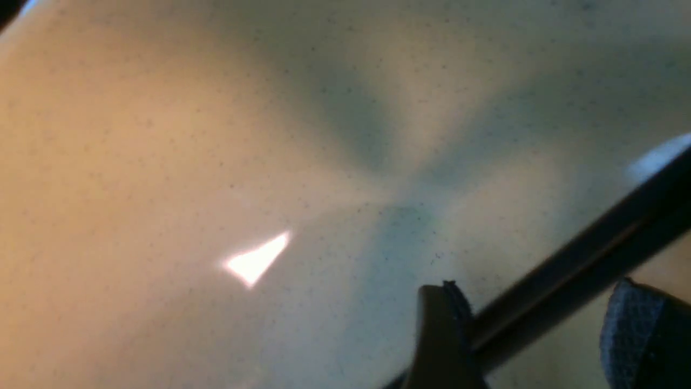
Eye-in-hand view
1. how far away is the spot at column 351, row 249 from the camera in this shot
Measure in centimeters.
17.3 centimeters or so.
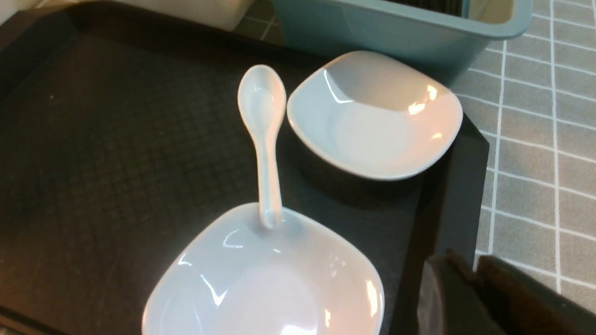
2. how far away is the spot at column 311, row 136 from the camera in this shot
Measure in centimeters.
33.1 centimeters or so.
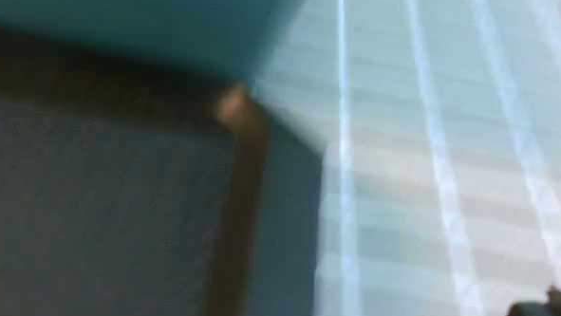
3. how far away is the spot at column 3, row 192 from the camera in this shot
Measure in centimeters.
33.3 centimeters or so.
